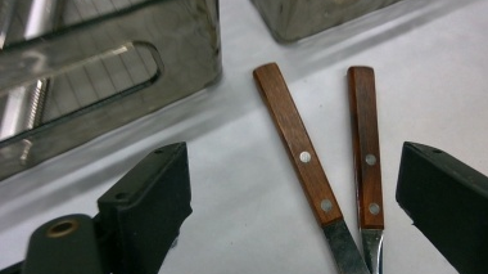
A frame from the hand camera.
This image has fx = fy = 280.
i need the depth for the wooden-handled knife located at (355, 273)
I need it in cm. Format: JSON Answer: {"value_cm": 13.8}
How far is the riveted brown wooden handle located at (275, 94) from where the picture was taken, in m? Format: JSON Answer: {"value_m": 0.160}
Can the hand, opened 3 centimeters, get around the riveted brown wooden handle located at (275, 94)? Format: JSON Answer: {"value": true}
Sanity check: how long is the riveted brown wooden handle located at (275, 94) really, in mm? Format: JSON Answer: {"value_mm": 95}
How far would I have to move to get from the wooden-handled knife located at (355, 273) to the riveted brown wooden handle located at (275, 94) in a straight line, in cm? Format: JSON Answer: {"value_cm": 10.3}
